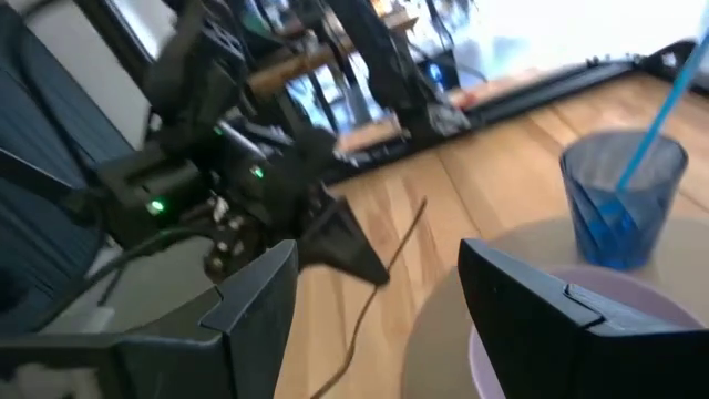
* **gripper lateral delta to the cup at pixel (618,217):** Right 21 cm.
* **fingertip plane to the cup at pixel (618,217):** 18 cm.
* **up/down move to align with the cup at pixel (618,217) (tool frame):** Down 7 cm.
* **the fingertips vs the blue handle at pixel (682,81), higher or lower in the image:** Lower.
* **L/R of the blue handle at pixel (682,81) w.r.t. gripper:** Right.
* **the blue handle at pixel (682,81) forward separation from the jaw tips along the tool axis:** 21 cm.
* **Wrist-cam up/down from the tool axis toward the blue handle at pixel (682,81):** Up.
